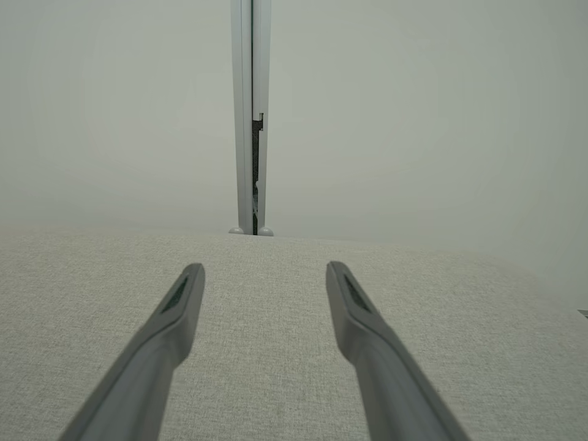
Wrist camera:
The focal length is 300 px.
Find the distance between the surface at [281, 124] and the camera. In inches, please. About 23.9 inches
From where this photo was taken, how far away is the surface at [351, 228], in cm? About 71.0 centimeters
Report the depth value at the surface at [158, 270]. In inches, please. About 12.7 inches
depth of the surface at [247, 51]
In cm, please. About 54.7 centimeters
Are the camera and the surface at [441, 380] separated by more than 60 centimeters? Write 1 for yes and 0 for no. 0
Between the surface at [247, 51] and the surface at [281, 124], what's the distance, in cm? About 14.4 centimeters
